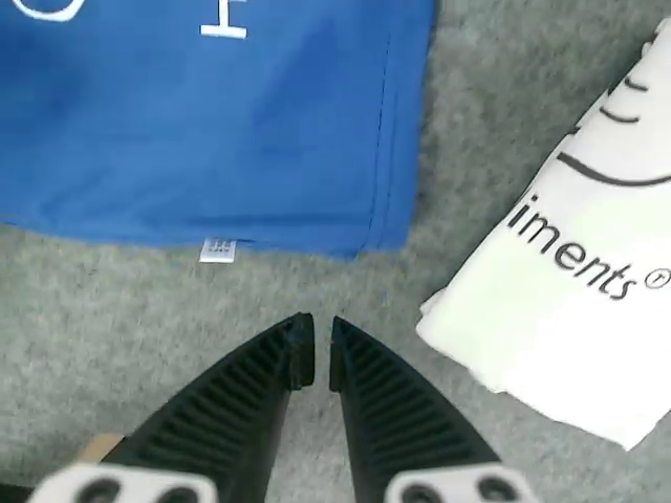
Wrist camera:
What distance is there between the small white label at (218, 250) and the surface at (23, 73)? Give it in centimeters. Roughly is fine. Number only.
11
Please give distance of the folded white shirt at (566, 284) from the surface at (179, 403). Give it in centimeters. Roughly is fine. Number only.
18
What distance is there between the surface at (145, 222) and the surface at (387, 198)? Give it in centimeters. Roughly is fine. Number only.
11
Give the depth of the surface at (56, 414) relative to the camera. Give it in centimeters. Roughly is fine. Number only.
26
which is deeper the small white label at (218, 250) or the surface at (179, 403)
small white label at (218, 250)
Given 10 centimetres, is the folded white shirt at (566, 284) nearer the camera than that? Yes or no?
no
